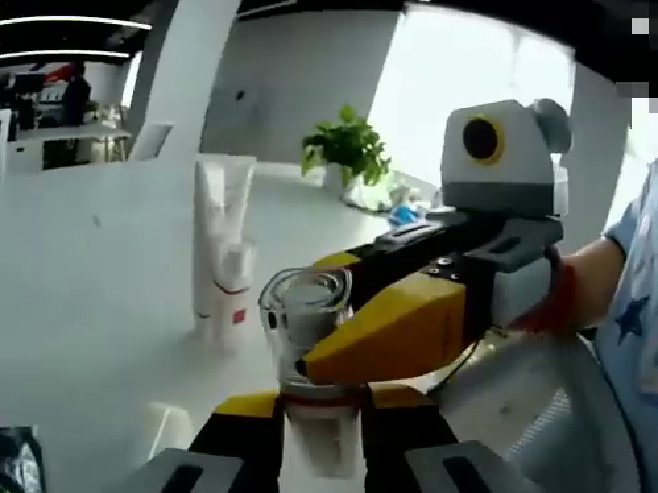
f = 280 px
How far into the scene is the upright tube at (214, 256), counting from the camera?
22.3 cm.
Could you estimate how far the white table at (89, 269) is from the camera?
28.1 cm.
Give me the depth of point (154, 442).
13.8 cm.
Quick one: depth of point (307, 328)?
8.3 cm.
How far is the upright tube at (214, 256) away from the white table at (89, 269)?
24.3 cm.
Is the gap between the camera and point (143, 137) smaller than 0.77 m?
No.
